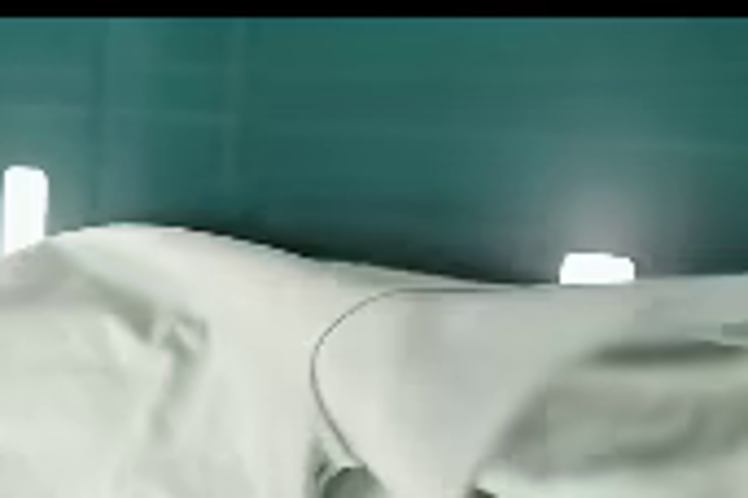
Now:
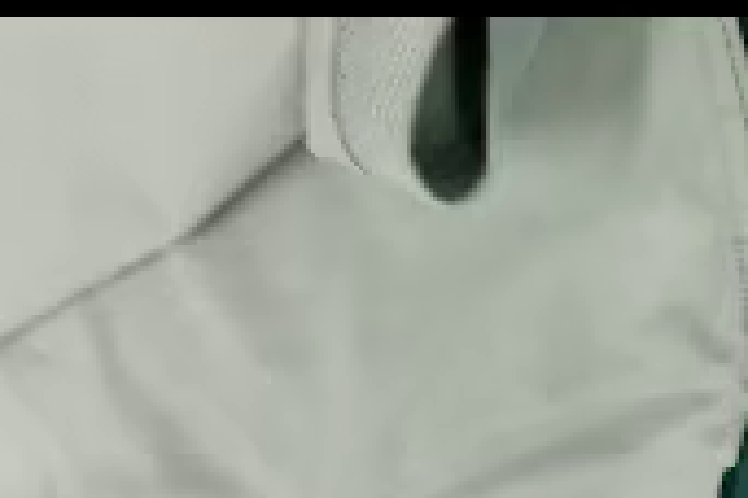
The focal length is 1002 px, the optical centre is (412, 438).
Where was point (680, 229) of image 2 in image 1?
out of view
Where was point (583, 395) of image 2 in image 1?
out of view
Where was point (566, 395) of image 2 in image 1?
out of view
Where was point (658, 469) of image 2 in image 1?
out of view
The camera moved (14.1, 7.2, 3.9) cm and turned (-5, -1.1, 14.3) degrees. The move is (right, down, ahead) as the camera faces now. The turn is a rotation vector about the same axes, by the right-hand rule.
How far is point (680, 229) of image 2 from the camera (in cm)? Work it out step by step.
In image 1: out of view, so can't triangulate
Depth ≈ 27.5 cm
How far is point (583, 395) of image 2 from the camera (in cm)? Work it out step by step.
In image 1: out of view, so can't triangulate
Depth ≈ 30.2 cm
